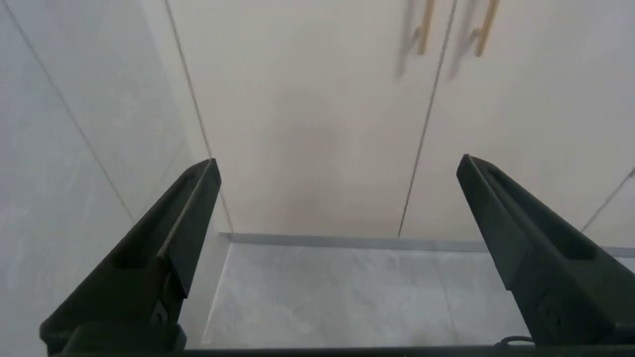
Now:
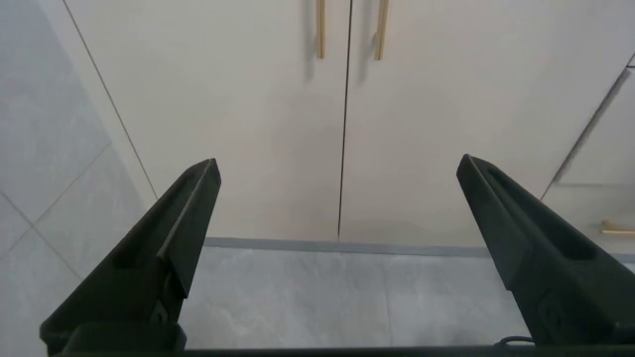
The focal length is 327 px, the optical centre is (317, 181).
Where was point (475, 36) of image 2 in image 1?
[576, 28]
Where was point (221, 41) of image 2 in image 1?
[320, 38]
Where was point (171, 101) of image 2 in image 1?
[258, 100]
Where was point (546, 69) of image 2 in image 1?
out of view
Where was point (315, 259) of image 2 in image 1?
[367, 257]
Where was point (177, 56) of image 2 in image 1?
[273, 54]
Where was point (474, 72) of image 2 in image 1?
[568, 65]
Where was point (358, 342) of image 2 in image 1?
[421, 338]
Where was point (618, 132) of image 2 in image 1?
out of view
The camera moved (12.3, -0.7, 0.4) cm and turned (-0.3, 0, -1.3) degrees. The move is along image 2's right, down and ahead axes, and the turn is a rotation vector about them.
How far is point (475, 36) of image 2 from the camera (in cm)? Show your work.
Match in image 1: (576, 28)
Lens distortion: small
Without the rotation = (576, 28) rotated by (0.3, 0, 1.3) degrees = (580, 32)
Shift in x = 580 − 475 = 105 px
Pixels from centre = 580 − 317 = 263 px
Depth = (focal length × move right − pixels from centre × move ahead) / shift = (327 × 12.3 − 263 × 0.4) / 105 = (4022.1 − 105.2) / 105 = 3916.9 / 105 = 37.3 cm
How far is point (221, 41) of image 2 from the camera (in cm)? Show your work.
Match in image 1: (320, 38)
Lens distortion: small
Without the rotation = (320, 38) rotated by (0.3, 0, 1.3) degrees = (323, 36)
Shift in x = 323 − 221 = 102 px
Pixels from centre = 323 − 317 = 6 px
Depth = (focal length × move right − pixels from centre × move ahead) / shift = (327 × 12.3 − 6 × 0.4) / 102 = (4022.1 − 2.4) / 102 = 4019.7 / 102 = 39.4 cm
